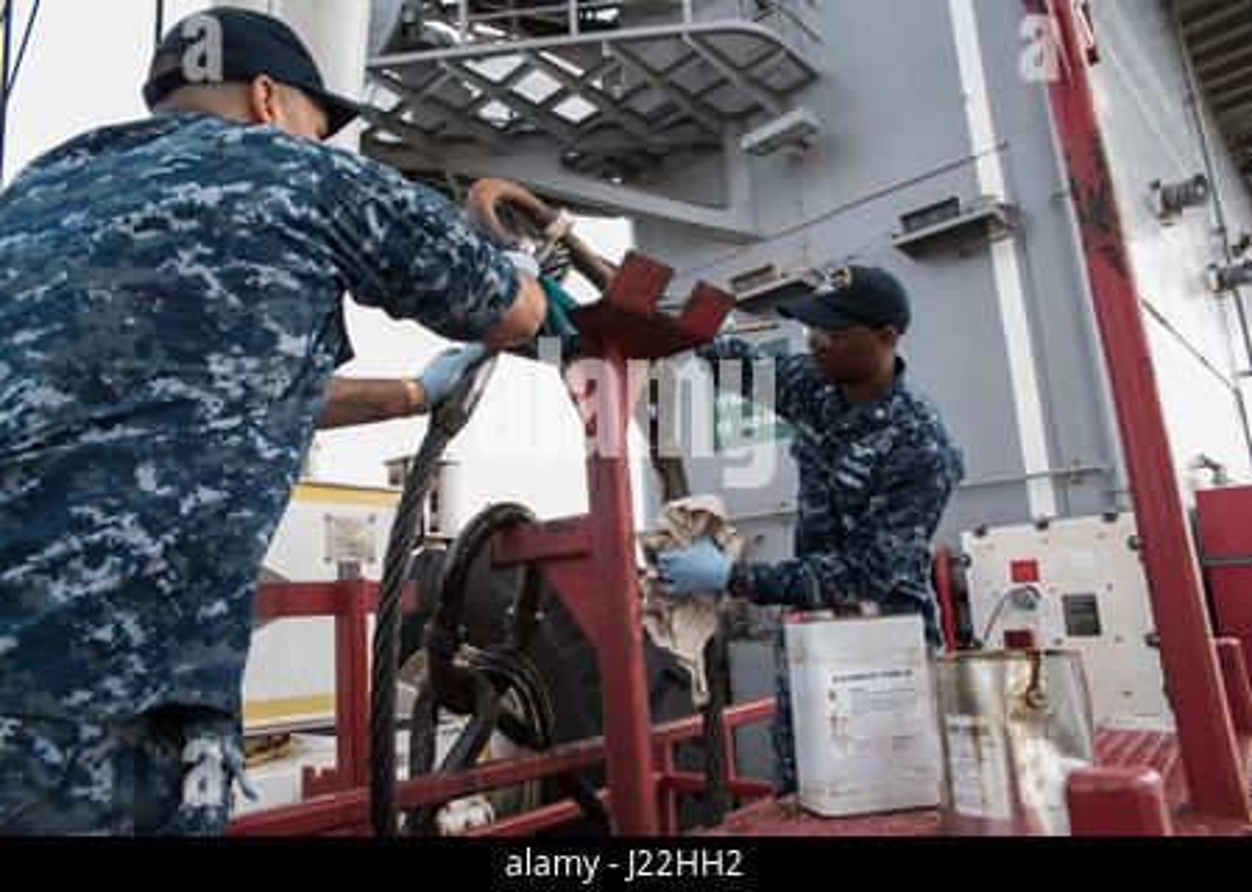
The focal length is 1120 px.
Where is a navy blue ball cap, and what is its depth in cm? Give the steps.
Location: (854, 302)
Opposite edges: (779, 308), (907, 299)
Span in pixels = √((907 − 779)² + (308 − 299)²) = 128 px
Actual span ≈ 27.9 cm
Distance = focal length × actual span ÷ span in pixels = 1120 × 27.9 ÷ 128 = 244.1 cm
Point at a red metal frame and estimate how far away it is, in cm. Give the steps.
Location: (612, 522)
Opposite edges: (617, 829), (628, 255)
Span in pixels = √((628 − 617)² + (829 − 255)²) = 574 px
Actual span ≈ 90.3 cm
Distance = focal length × actual span ÷ span in pixels = 1120 × 90.3 ÷ 574 = 176.2 cm
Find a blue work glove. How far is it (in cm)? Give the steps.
Location: (692, 570)
Opposite edges: (662, 575), (729, 564)
Span in pixels = √((729 − 662)² + (575 − 564)²) = 68 px
Actual span ≈ 12.3 cm
Distance = focal length × actual span ÷ span in pixels = 1120 × 12.3 ÷ 68 = 202.6 cm
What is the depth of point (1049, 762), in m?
1.518
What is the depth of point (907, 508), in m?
2.315
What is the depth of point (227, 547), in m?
1.517
